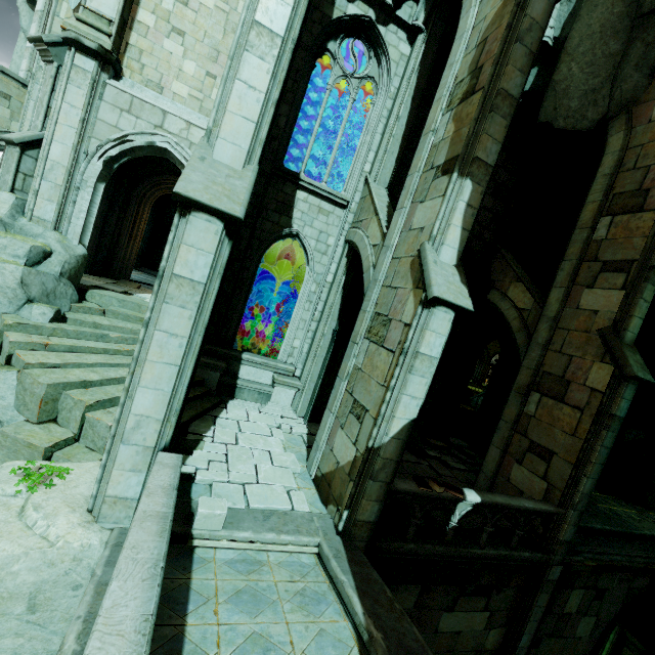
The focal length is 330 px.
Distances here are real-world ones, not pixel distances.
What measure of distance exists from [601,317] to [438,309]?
5.89 metres

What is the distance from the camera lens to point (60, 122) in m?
8.19

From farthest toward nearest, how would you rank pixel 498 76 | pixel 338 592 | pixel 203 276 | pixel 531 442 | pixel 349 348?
pixel 531 442 > pixel 349 348 > pixel 498 76 > pixel 338 592 > pixel 203 276

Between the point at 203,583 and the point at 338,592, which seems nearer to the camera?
the point at 203,583

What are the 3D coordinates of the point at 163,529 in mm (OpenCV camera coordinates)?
(-1614, 1987, 3219)

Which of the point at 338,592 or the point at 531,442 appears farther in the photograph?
the point at 531,442

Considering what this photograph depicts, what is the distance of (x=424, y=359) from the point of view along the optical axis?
19.7 ft

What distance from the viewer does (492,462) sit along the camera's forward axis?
33.5 feet

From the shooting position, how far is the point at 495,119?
6047mm

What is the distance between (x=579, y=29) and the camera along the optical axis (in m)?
10.1

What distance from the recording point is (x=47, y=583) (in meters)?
4.30

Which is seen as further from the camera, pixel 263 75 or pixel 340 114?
pixel 340 114

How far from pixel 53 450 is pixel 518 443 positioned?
11.5 meters

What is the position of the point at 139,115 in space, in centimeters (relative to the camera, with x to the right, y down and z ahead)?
(-506, -572, 882)

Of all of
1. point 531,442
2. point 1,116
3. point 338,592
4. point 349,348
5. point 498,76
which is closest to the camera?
point 338,592

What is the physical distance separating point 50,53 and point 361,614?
13.7 meters

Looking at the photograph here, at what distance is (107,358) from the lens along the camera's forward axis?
8273 mm

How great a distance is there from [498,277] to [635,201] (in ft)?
13.9

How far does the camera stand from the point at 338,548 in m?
5.97

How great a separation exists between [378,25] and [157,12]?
6.51m

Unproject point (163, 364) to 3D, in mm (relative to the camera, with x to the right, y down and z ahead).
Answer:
(-2353, 535, 4691)

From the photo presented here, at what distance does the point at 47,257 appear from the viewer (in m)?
8.36

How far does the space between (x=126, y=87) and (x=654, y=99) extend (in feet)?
46.9
